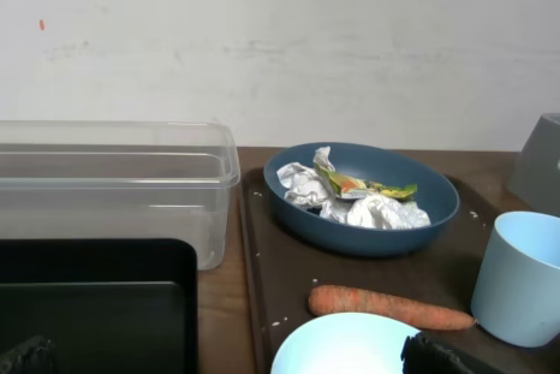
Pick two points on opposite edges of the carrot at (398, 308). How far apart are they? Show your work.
Real size ≈ 13.1 cm
Opposite edges: (309, 297), (473, 319)
Apparent size = √((473 − 309)² + (319 − 297)²) = 165 px
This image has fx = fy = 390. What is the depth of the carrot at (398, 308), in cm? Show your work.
Distance = focal length × real size ÷ apparent size = 390 × 13.1 ÷ 165 = 31.0 cm
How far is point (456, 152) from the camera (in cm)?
63.0
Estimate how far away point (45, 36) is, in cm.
52.1
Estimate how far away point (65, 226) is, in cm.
32.3
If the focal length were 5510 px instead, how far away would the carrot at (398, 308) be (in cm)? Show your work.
Distance = focal length × real size ÷ apparent size = 5510 × 13.1 ÷ 165 = 437.5 cm
